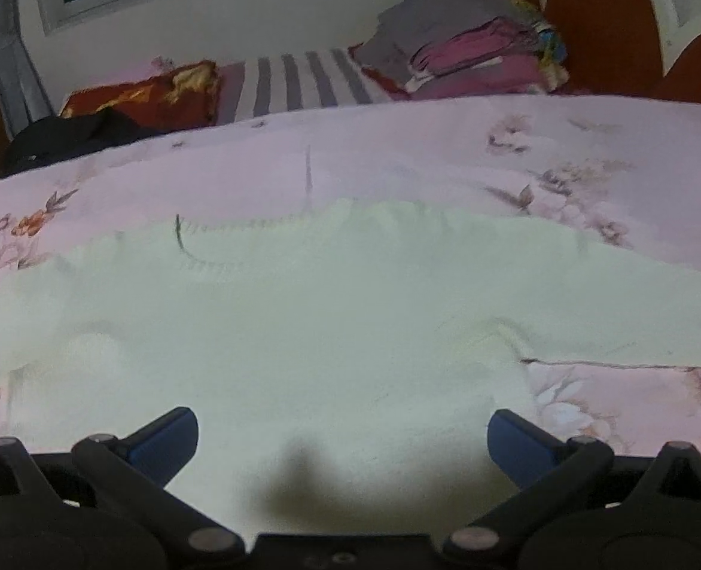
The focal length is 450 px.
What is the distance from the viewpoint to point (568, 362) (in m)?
0.263

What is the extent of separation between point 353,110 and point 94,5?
168.5 cm

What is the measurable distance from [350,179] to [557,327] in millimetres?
238

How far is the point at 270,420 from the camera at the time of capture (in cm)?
24.4

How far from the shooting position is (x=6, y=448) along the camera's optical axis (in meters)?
0.072

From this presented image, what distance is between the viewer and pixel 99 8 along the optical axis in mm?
1390

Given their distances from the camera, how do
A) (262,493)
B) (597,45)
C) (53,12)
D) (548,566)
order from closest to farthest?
(548,566) < (262,493) < (597,45) < (53,12)

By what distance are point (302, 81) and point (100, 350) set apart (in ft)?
4.440

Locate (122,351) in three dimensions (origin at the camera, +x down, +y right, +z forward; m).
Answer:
(0.045, -0.160, 0.281)

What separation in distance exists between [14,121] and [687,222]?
2.184m

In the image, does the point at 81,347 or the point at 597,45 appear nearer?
the point at 81,347

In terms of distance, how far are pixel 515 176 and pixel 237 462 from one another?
37.1 centimetres

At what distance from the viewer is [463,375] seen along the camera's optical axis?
0.260 meters

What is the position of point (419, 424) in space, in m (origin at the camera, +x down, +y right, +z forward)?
(0.078, 0.039, 0.239)

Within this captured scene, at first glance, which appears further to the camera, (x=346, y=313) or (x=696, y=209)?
(x=696, y=209)

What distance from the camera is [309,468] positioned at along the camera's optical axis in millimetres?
222

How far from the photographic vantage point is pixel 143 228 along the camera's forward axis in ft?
1.253

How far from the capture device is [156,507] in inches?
2.57

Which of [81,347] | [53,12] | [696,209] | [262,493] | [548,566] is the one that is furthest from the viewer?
[53,12]

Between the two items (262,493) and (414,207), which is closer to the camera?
(262,493)

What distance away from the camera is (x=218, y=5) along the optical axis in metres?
1.517

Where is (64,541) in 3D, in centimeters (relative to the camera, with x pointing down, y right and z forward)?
(3.8, -4.4, 4.8)

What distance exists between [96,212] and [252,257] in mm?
206
